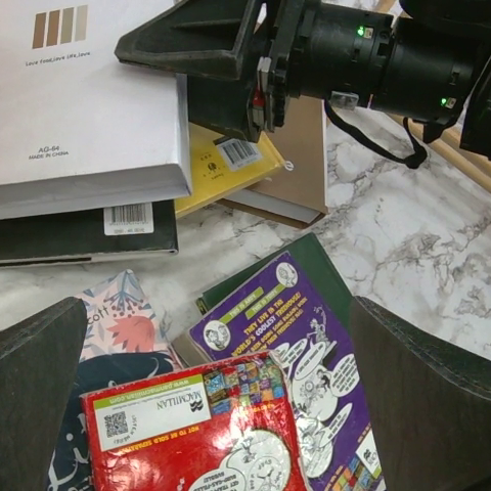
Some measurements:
Prompt: Counting pixel rows from the top of the image, which of the black book near [120, 232] or the red cartoon-cover book near [192, 429] has the lower row index?
Response: the black book

Prompt: Reading across the image the way English is read, which one comes earlier, the yellow book near [231, 163] or the black book near [120, 232]?
Response: the black book

